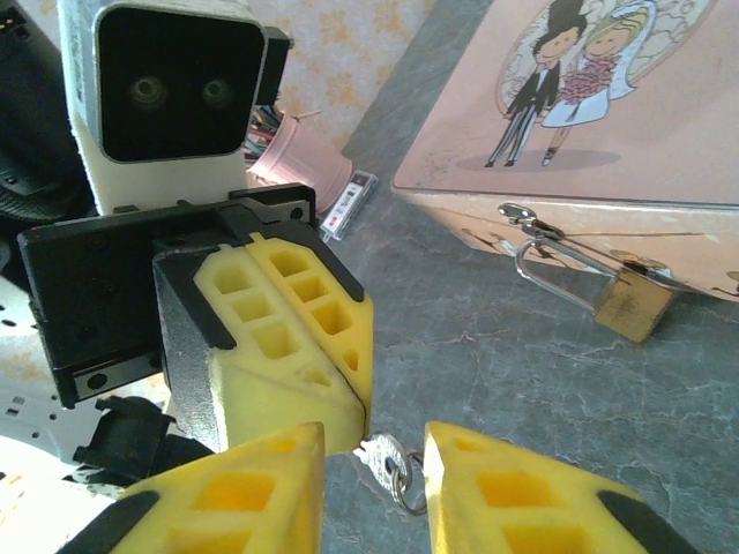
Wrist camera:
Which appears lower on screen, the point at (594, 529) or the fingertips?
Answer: The point at (594, 529).
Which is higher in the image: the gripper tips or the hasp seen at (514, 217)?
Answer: The hasp seen at (514, 217).
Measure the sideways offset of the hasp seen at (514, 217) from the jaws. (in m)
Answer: 0.071 m right.
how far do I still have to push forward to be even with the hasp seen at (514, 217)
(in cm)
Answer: 15.0 cm.
